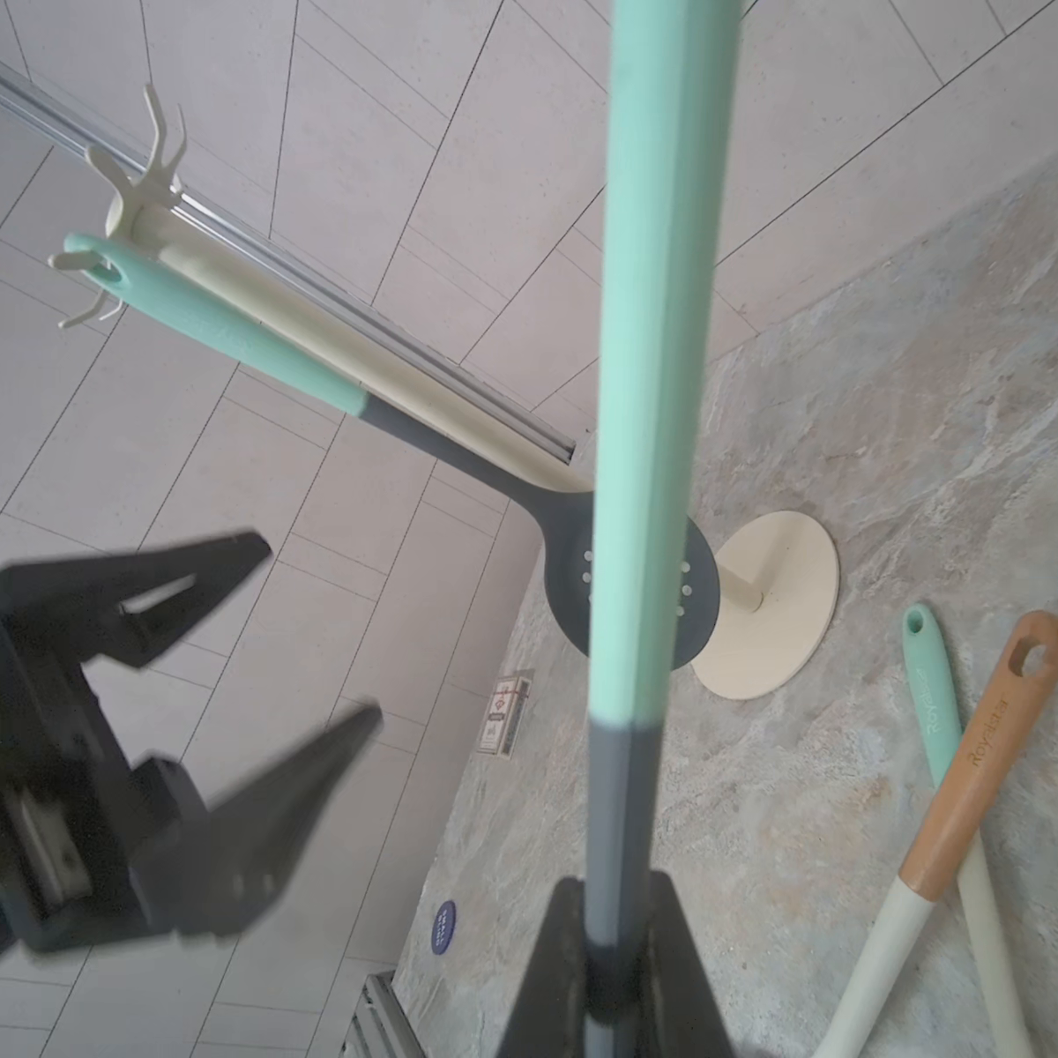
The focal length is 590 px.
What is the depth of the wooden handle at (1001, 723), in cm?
24.2
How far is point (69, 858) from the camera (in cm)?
19.2
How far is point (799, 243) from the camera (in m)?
0.51
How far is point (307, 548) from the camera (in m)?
0.78
